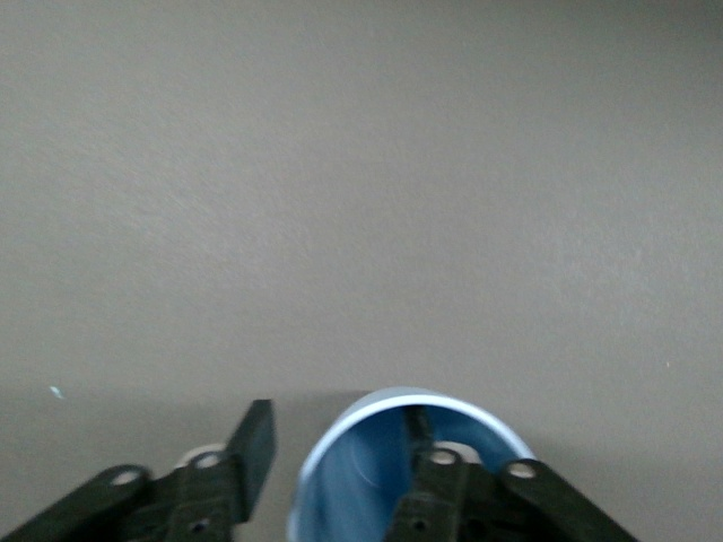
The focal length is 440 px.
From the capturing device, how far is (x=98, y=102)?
0.259 metres

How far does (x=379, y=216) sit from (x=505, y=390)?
12.0 cm

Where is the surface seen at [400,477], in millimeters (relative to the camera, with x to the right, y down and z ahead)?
(16, 92, 199)

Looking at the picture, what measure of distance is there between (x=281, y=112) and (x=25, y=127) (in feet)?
0.496

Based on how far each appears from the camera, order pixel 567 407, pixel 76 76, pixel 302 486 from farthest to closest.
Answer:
pixel 76 76 → pixel 567 407 → pixel 302 486

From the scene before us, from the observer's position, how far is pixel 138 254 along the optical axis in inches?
9.76

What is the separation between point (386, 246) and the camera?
0.250m

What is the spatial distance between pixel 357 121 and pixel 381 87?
2.6 centimetres

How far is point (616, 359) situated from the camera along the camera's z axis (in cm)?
24.4

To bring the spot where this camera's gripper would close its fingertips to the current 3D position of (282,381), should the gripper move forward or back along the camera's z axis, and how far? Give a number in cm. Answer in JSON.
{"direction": "forward", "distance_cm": 7.6}

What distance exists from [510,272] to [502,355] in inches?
1.84

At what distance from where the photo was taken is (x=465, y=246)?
0.824ft

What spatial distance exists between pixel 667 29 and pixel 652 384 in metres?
0.217

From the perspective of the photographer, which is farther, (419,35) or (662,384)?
(419,35)

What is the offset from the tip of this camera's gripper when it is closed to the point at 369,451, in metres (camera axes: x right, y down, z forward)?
(0.013, 0.019, 0.039)

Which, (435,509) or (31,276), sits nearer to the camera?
(435,509)

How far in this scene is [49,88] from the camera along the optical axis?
25.9 centimetres

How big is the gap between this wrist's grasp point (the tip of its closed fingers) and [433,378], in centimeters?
9.1

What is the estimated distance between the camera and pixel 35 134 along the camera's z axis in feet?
0.839

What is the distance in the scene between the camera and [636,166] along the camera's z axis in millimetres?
258

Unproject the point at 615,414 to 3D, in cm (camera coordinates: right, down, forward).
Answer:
(13.8, 7.7, 24.0)

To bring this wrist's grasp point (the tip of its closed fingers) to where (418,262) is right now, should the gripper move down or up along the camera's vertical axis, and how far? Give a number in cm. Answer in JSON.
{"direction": "up", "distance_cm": 7.0}

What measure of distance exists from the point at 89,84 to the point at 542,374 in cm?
31.4

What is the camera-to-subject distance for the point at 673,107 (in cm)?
26.3

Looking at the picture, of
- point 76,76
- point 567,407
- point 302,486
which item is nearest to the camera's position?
point 302,486

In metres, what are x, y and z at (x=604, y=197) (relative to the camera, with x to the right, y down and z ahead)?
(0.141, -0.046, 0.256)

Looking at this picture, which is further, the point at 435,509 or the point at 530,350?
the point at 530,350
